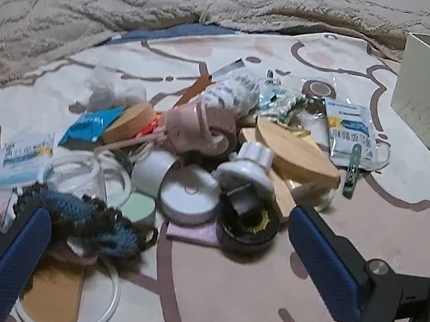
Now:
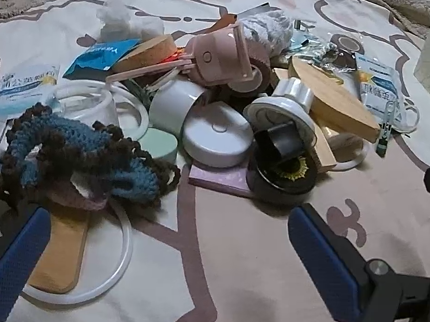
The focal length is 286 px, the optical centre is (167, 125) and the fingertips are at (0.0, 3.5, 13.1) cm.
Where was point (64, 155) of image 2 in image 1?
[60, 225]
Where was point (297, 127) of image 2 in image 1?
[255, 188]
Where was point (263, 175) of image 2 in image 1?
[228, 231]
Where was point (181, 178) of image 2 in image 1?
[160, 235]
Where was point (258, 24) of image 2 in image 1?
[224, 91]
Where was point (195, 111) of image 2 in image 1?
[170, 176]
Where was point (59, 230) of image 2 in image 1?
[60, 280]
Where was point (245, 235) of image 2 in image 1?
[214, 280]
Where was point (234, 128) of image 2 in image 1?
[205, 188]
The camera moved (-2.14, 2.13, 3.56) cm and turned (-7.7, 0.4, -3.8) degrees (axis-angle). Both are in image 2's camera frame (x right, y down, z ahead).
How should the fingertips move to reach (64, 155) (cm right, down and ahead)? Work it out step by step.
Same point in image 1: (60, 225)
Lens distortion: too large to triangulate
Depth ≈ 13.9 cm
Right of the camera ≈ -5.2 cm
Down from the camera ≈ 1.5 cm
From the fingertips = (right, down, depth) - fingertips = (-5.2, 1.5, 13.9) - (0.0, 3.5, 13.1) = (-5.2, -2.0, 0.8) cm
Would closing now pinch that exact spot? no
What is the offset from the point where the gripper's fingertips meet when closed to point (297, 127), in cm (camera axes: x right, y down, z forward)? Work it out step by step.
Same point in image 1: (255, 188)
Lens distortion: too large to triangulate
Depth ≈ 16.8 cm
Right of the camera ≈ 8.3 cm
Down from the camera ≈ 0.1 cm
From the fingertips = (right, down, depth) - fingertips = (8.3, 0.1, 16.8) - (0.0, 3.5, 13.1) = (8.3, -3.4, 3.7) cm
Would closing now pinch that exact spot? no
